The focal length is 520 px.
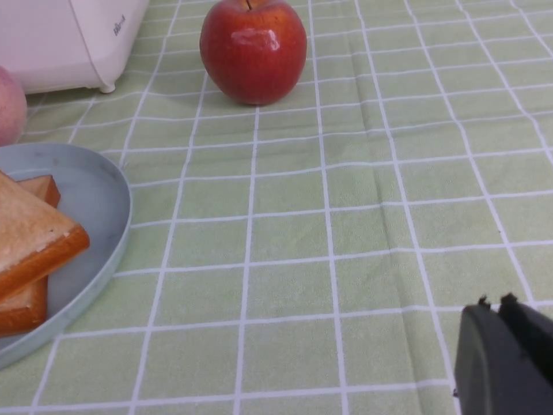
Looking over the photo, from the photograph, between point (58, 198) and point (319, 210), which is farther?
point (58, 198)

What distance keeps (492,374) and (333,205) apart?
0.762 feet

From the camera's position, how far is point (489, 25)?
0.461 m

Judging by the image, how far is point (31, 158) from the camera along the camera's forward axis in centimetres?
37.3

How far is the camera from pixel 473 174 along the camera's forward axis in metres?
0.320

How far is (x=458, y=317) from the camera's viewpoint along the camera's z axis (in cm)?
24.7

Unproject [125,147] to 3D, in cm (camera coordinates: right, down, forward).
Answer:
(-11.1, -4.4, 38.9)

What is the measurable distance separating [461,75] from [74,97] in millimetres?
322

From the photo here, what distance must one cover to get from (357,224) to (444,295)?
2.63 inches

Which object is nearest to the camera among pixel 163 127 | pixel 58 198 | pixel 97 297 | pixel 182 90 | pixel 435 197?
pixel 97 297

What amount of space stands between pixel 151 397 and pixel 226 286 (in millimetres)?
68

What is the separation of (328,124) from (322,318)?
0.555 ft

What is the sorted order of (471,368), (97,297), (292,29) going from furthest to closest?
(292,29) → (97,297) → (471,368)

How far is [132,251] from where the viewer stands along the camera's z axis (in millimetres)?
309

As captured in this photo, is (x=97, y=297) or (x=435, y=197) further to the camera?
(x=435, y=197)

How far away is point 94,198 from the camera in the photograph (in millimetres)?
343

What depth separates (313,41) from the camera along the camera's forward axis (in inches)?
18.85

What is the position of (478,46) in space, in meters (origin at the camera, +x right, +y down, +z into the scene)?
(0.168, -0.134, 0.435)

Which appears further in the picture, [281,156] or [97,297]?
[281,156]

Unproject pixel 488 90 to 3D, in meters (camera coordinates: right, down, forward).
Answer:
(0.157, -0.087, 0.386)

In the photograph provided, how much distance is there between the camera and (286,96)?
416mm

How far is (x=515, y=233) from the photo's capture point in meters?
0.281

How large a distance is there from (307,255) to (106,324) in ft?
0.366
